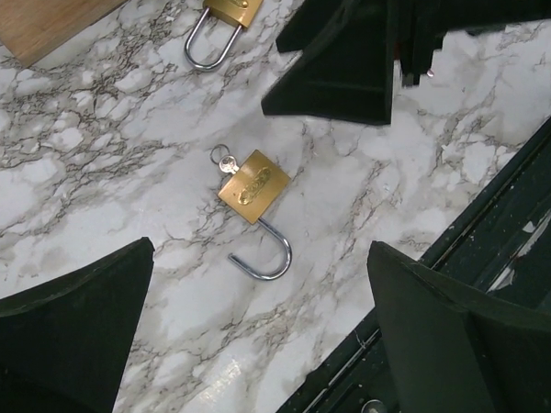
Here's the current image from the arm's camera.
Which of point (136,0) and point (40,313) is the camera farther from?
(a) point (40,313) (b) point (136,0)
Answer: (b) point (136,0)
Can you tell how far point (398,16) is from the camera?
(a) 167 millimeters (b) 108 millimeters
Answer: (a) 167 millimeters
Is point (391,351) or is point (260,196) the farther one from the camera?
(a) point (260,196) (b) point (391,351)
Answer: (a) point (260,196)
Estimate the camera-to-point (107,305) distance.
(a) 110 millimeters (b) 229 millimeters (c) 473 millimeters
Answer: (a) 110 millimeters
